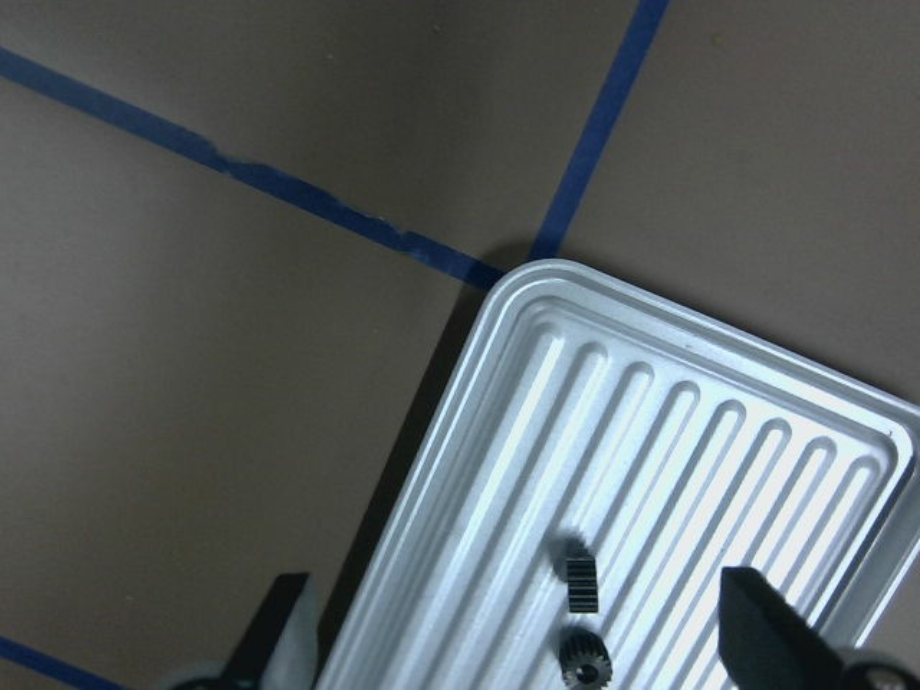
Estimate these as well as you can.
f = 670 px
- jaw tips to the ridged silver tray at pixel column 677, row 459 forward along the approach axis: 11.6 centimetres.
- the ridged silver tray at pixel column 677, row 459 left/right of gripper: Right.
